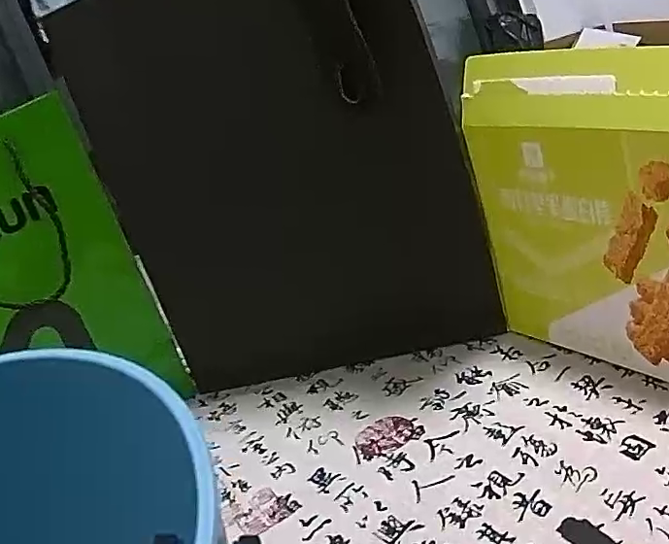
(1) depth check: the point at x=16, y=102 vs the lime snack box at x=640, y=225, which is farther
Options: the point at x=16, y=102 | the lime snack box at x=640, y=225
Solution: the point at x=16, y=102
(2) From the camera, how far is the calligraphy-print tablecloth at x=494, y=488?
Options: 0.666 metres | 0.387 metres
Solution: 0.387 metres
(3) Camera-wise, the point at x=217, y=8 or the point at x=102, y=318, which is closer?
Options: the point at x=102, y=318 | the point at x=217, y=8
Solution: the point at x=217, y=8
(4) Between the lime snack box at x=640, y=225 and the point at x=135, y=64, how far is it?
Options: 0.355 metres | 0.565 metres | 0.223 metres
Solution: 0.355 metres
